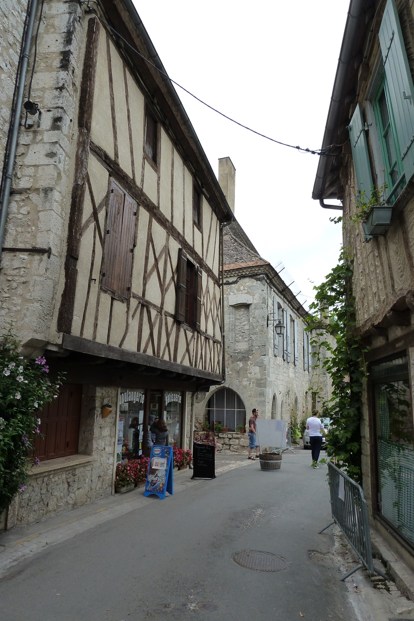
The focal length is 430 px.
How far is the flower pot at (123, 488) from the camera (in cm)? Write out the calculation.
Edge pixels: (115, 490), (134, 486)
Actual size ≈ 33.9 cm
Apparent size = √((134 - 115)² + (490 - 486)²) = 19 px
Depth = focal length · actual size / apparent size = 430 · 33.9 / 19 = 767.2 cm
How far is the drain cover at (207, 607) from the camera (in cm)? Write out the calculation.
Edge pixels: (196, 603), (217, 608)
Actual size ≈ 17.1 cm
Apparent size = √((217 - 196)² + (608 - 603)²) = 22 px
Depth = focal length · actual size / apparent size = 430 · 17.1 / 22 = 334.2 cm
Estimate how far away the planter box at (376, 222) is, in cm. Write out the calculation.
Edge pixels: (377, 205), (377, 235)
Actual size ≈ 25.4 cm
Apparent size = 235 - 205 = 30 px
Depth = focal length · actual size / apparent size = 430 · 25.4 / 30 = 364.1 cm
